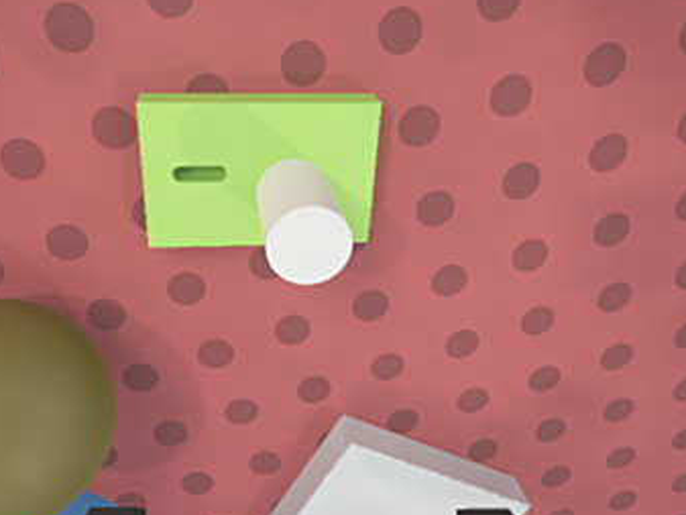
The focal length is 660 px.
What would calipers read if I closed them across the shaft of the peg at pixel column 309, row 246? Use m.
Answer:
about 0.022 metres
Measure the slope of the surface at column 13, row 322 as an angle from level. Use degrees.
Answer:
about 89 deg
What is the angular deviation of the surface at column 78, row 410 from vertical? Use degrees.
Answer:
about 27 deg
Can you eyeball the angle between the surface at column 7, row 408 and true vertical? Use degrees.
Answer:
about 41 deg
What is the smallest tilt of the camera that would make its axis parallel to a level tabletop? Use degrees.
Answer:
about 60 deg
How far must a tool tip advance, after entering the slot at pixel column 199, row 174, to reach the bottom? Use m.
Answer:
about 0.008 metres
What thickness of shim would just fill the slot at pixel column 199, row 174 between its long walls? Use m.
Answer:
about 0.005 metres
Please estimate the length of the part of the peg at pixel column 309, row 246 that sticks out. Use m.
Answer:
about 0.036 metres
